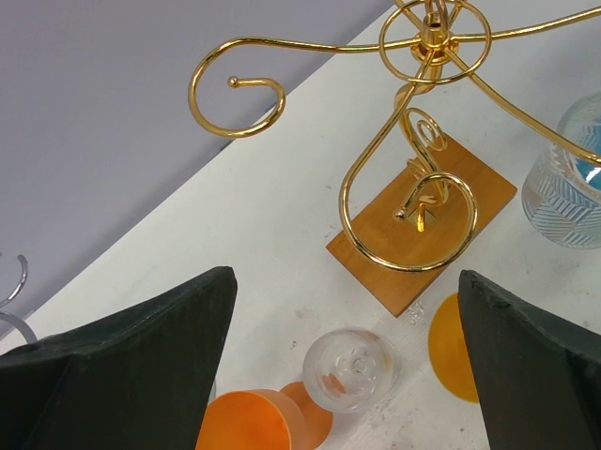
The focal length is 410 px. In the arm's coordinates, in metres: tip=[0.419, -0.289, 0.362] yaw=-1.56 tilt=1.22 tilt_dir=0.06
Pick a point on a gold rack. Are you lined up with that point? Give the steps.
Gold rack: at (435, 44)
Going straight down, the gripper lands at: (396, 341)
Gap right in the image ≈ 0.038 m
Gap up in the image ≈ 0.123 m
Image right, in the arm's axes = (cos(yaw), sin(yaw)) = (cos(-1.56), sin(-1.56)) = (0.011, -1.000)
Image up, in the arm's axes = (-sin(yaw), cos(yaw)) = (1.000, 0.011)
Move = gap right × image right + gap up × image up = 0.038 × (0.011, -1.000) + 0.123 × (1.000, 0.011) = (0.123, -0.037) m
Goal = tip + move = (0.419, -0.289) + (0.123, -0.037) = (0.542, -0.326) m
Distance to move = √(0.123² + (-0.037)²) = 0.128 m
Lined up (within 0.02 m)? 0.128 ≥ 0.02, so no
